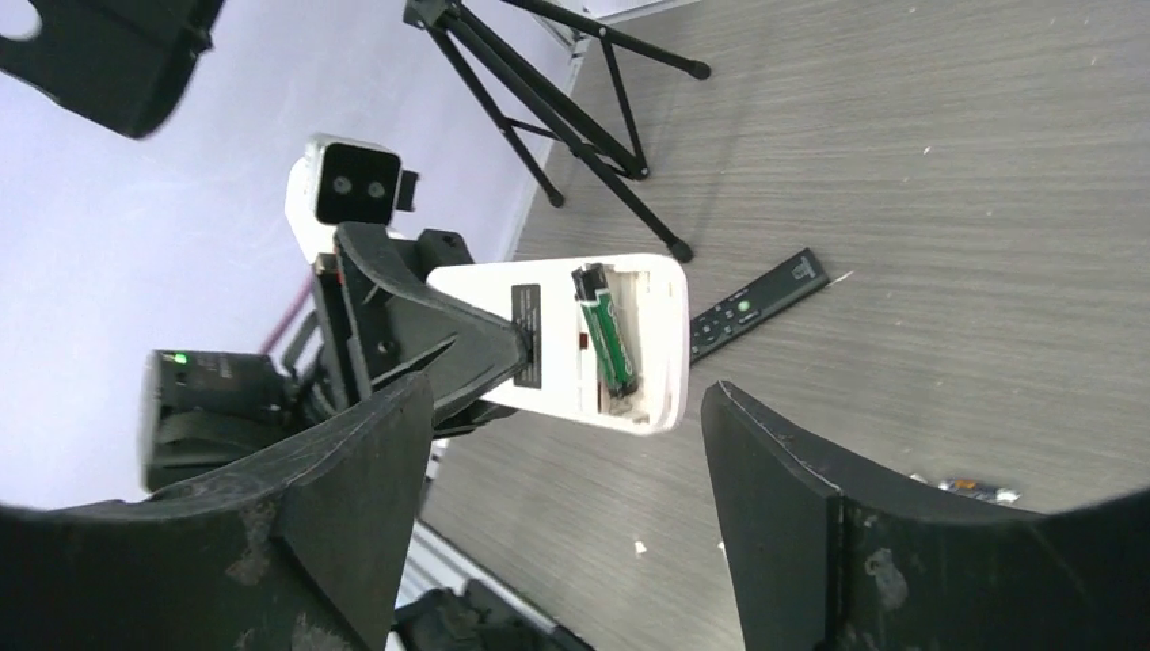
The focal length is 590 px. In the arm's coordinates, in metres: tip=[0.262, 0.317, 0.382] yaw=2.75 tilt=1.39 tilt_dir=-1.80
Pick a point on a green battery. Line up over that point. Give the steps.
Green battery: at (593, 290)
Where the gripper would land: (648, 424)
Offset right in the image: about -0.004 m
Offset up in the image: about 0.038 m
Image right, in the arm's axes = (cos(yaw), sin(yaw)) = (cos(2.75), sin(2.75)) = (-0.924, 0.382)
Image up, in the arm's axes = (-sin(yaw), cos(yaw)) = (-0.382, -0.924)
Move = offset right * image right + offset up * image up = -0.004 * (-0.924, 0.382) + 0.038 * (-0.382, -0.924) = (-0.011, -0.037) m
Goal = tip + move = (0.262, 0.317) + (-0.011, -0.037) = (0.251, 0.280) m
Distance to move = sqrt((-0.011)^2 + (-0.037)^2) = 0.039 m
Lined up before the move (within 0.02 m)? 0.039 >= 0.02, so no
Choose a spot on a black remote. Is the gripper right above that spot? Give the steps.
Black remote: at (796, 278)
Where the gripper would land: (648, 424)
Offset right in the image: about -0.051 m (as if seen from straight overhead; perspective puts the point's pixel right of the landing spot)
Offset up in the image: about 0.205 m
Image right, in the arm's axes = (cos(yaw), sin(yaw)) = (cos(2.75), sin(2.75)) = (-0.924, 0.382)
Image up, in the arm's axes = (-sin(yaw), cos(yaw)) = (-0.382, -0.924)
Move = offset right * image right + offset up * image up = -0.051 * (-0.924, 0.382) + 0.205 * (-0.382, -0.924) = (-0.031, -0.209) m
Goal = tip + move = (0.262, 0.317) + (-0.031, -0.209) = (0.231, 0.108) m
Distance to move = sqrt((-0.031)^2 + (-0.209)^2) = 0.211 m
Lined up (within 0.02 m)? 0.211 >= 0.02, so no
